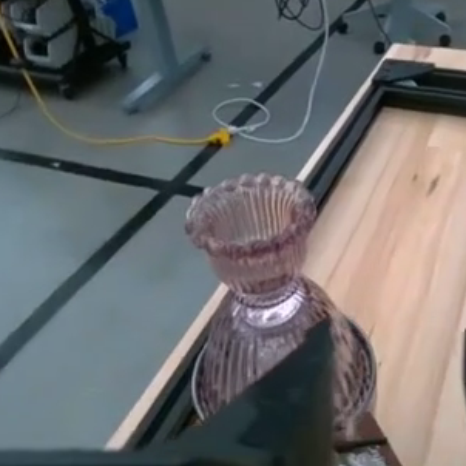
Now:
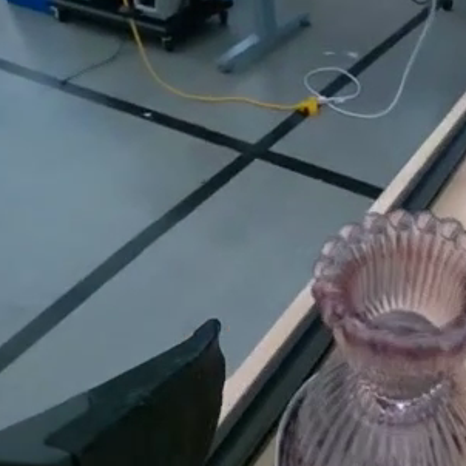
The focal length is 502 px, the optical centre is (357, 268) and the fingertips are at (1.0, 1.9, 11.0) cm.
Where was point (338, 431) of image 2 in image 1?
[232, 343]
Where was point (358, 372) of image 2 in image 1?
[232, 290]
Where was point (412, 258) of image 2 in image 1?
[258, 205]
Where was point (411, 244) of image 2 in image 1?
[255, 195]
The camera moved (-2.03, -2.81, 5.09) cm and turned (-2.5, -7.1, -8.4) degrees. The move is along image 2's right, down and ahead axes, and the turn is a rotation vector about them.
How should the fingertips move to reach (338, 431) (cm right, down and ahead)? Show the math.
Match in image 1: (232, 343)
Lens distortion: small
Corrected for the turn = (232, 343) rotated by (2.5, 7.1, 8.4) degrees = (289, 305)
Parallax in y = 305 - 431 = -126 px
Pixels from centre = 305 - 268 = 37 px
Depth = (focal length × move down - pixels from centre × move ahead) / parallax = (502 × (-2.81) - 37 × 5.09) / (-126) = (-1410.62 - 188.33) / (-126) = -1598.95 / (-126) = 12.7 cm
Right of the camera = (x - centre x) × depth / focal length = (338 - 357) × 12.7 / 502 = -0.5 cm
Down from the camera = (y - centre y) × depth / focal length = (431 - 268) × 12.7 / 502 = 4.1 cm
Offset = (right, down, depth) - fingertips = (-0.5, 4.1, 12.7) - (1.0, 1.9, 11.0) = (-1.5, 2.2, 1.7) cm
Is that point where the fingertips would close? no
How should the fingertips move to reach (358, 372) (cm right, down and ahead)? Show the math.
Match in image 1: (232, 290)
Lens distortion: small
Corrected for the turn = (232, 290) rotated by (2.5, 7.1, 8.4) degrees = (296, 254)
Parallax in y = 254 - 372 = -118 px
Pixels from centre = 254 - 268 = -14 px
Depth = (focal length × move down - pixels from centre × move ahead) / parallax = (502 × (-2.81) - (-14) × 5.09) / (-118) = (-1410.62 - (-71.26)) / (-118) = -1339.36 / (-118) = 11.4 cm
Right of the camera = (x - centre x) × depth / focal length = (358 - 357) × 11.4 / 502 = 0.0 cm
Down from the camera = (y - centre y) × depth / focal length = (372 - 268) × 11.4 / 502 = 2.4 cm
Offset = (right, down, depth) - fingertips = (0.0, 2.4, 11.4) - (1.0, 1.9, 11.0) = (-1.0, 0.5, 0.4) cm
Is that point where the fingertips would close? yes
